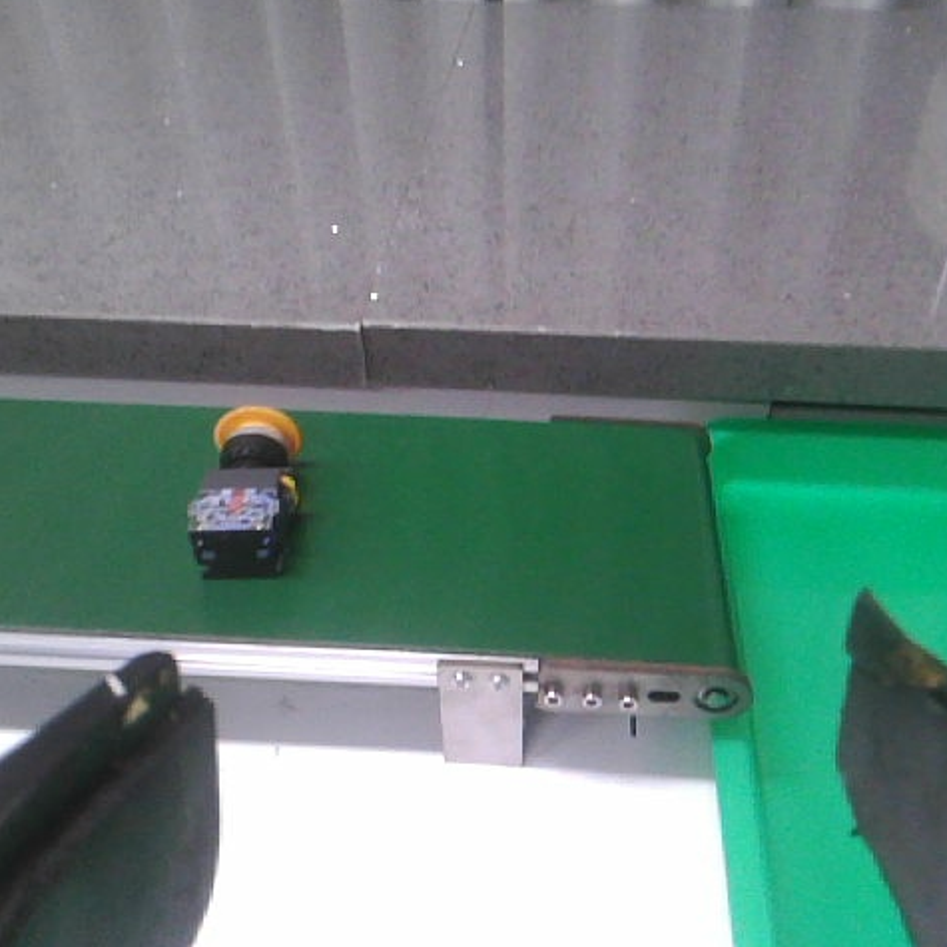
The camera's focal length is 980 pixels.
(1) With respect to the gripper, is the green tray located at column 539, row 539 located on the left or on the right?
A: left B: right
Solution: B
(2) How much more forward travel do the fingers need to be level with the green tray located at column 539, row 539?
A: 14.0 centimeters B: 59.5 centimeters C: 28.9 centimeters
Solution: C
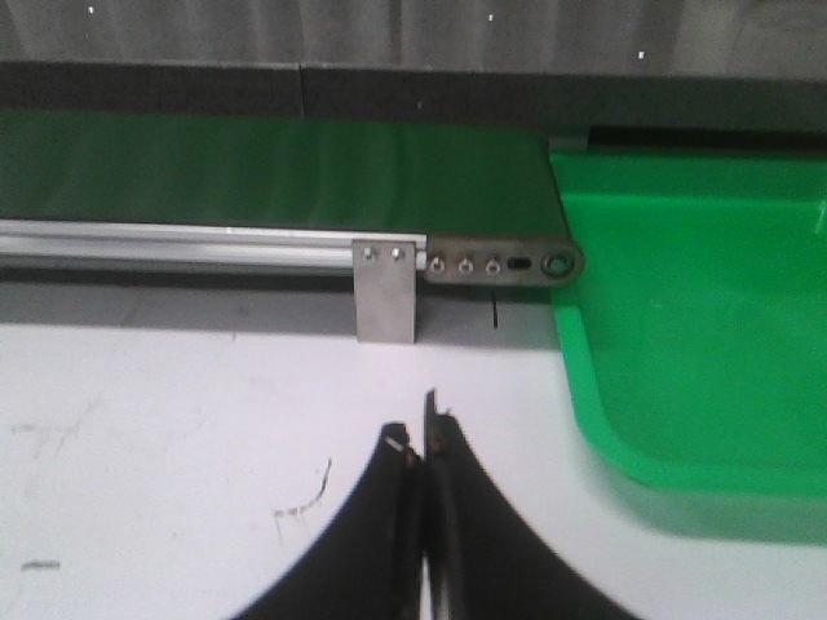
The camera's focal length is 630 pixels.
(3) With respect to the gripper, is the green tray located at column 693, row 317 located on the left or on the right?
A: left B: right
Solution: B
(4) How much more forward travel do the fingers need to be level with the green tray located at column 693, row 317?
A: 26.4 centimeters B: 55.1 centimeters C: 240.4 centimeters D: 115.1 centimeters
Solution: A
